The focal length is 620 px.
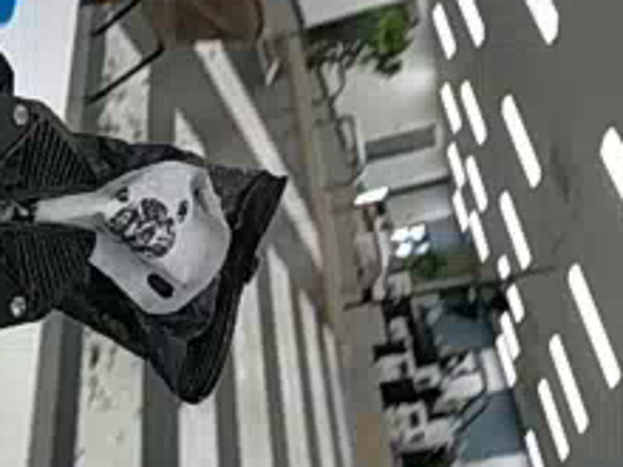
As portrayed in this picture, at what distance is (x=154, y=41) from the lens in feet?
10.927

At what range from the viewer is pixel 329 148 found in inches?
288.99

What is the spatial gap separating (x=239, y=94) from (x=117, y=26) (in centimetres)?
230.9

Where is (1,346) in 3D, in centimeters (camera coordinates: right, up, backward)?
(-25.1, -9.2, -49.0)

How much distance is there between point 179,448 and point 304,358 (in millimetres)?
2729

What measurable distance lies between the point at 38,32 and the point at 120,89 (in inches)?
85.97

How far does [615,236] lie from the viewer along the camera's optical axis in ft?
15.338

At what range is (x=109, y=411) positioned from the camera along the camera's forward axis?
201.5 centimetres

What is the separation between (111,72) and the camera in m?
2.672

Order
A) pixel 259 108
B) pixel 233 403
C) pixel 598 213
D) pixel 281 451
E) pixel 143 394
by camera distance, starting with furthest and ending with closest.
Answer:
pixel 259 108 → pixel 598 213 → pixel 281 451 → pixel 233 403 → pixel 143 394

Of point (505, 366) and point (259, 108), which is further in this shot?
point (505, 366)

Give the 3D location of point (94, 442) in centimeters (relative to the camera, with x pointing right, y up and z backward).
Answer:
(-67.3, -65.0, -190.2)

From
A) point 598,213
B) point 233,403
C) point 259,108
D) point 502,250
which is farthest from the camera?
point 502,250

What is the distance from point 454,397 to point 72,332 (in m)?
6.194

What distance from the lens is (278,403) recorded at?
4.057 meters

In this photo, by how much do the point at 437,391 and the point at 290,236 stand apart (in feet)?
9.770

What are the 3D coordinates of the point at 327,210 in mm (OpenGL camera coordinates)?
(171, 267, -7112)

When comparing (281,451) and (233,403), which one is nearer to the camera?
(233,403)

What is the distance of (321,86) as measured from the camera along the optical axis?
24.473 feet

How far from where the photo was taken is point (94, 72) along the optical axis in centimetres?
249.5

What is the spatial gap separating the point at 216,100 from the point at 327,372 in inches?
115.33

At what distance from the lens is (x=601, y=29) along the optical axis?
411.0cm
